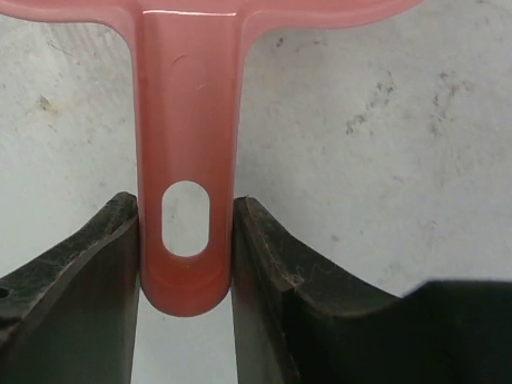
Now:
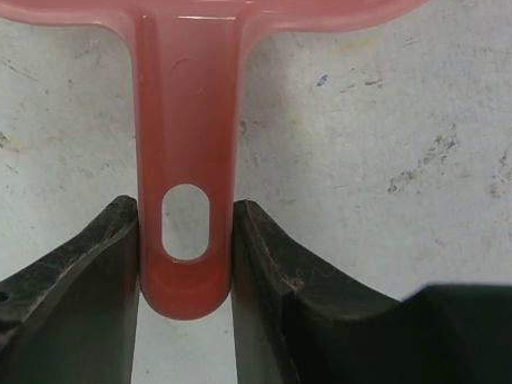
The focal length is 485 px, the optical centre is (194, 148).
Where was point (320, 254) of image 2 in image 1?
[298, 194]
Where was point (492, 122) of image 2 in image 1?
[419, 69]
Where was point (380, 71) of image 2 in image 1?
[322, 32]
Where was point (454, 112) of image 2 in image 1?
[387, 62]
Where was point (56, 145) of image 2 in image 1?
[85, 106]
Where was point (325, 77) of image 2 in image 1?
[282, 39]
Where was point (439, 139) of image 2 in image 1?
[379, 85]
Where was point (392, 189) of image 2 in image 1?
[349, 131]
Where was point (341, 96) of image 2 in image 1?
[296, 53]
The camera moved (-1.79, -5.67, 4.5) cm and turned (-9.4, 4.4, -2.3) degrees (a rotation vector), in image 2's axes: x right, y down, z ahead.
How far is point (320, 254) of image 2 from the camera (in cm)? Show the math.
In image 1: (298, 194)
Lens distortion: small
With the camera's turn undone = (298, 194) rotated by (9.4, -4.4, 2.3) degrees = (259, 117)
Disparity in y = 117 - 254 = -137 px
Pixels from centre = 117 - 148 = -31 px
Depth = (focal length * move down - pixels from centre * move ahead) / disparity = (485 * (-5.67) - (-31) * 4.5) / (-137) = (-2749.95 - (-139.5)) / (-137) = -2610.45 / (-137) = 19.1 cm
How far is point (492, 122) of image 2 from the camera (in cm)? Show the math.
In image 1: (419, 69)
Lens distortion: small
With the camera's turn undone = (419, 69) rotated by (9.4, -4.4, 2.3) degrees = (387, -3)
Disparity in y = -3 - 122 = -125 px
Pixels from centre = -3 - 148 = -151 px
Depth = (focal length * move down - pixels from centre * move ahead) / disparity = (485 * (-5.67) - (-151) * 4.5) / (-125) = (-2749.95 - (-679.5)) / (-125) = -2070.45 / (-125) = 16.6 cm
